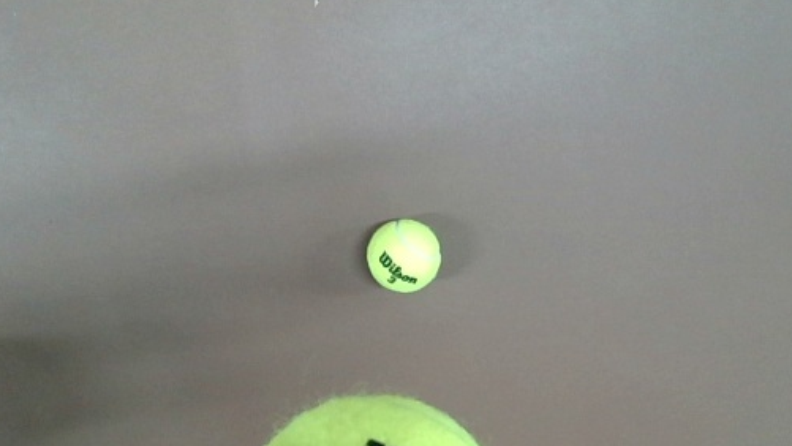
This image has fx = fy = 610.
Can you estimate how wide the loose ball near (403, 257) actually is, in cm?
About 6.9 cm.

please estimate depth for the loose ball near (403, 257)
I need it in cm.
54.2 cm or so.

